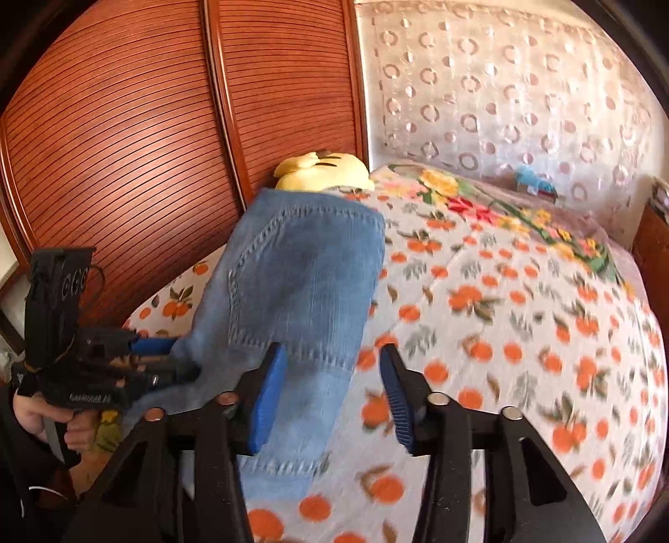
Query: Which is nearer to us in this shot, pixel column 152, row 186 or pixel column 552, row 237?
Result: pixel column 152, row 186
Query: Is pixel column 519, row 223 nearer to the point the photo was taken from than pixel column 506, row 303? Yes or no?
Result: No
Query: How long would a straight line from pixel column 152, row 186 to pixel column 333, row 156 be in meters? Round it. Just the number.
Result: 0.64
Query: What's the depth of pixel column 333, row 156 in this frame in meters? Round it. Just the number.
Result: 0.89
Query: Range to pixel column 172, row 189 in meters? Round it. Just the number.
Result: 0.59
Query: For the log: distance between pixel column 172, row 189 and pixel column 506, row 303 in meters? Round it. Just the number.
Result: 0.79
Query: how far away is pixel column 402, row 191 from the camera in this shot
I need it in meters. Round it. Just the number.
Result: 1.00
